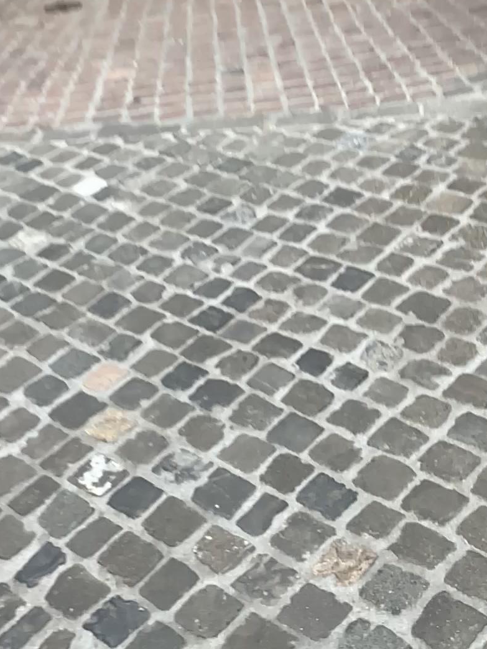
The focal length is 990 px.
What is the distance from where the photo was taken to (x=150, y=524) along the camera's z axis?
6.24 ft

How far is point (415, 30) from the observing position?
4038 millimetres

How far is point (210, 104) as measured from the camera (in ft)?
12.2

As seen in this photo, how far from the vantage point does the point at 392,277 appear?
8.13ft

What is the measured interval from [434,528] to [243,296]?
2.98 ft

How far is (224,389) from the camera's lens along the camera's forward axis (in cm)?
221

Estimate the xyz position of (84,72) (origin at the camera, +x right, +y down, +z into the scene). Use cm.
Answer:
(-68, -108, 423)

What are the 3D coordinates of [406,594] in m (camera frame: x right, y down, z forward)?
(0.27, 0.45, 1.68)

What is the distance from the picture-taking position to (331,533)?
181 cm

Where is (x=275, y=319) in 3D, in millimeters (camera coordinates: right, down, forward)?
(78, -13, 2399)

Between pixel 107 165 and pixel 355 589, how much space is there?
1.95 meters

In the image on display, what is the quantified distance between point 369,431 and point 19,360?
89 cm

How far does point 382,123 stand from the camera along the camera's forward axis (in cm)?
327

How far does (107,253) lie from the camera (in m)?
2.78

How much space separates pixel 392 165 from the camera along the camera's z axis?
2.99 meters
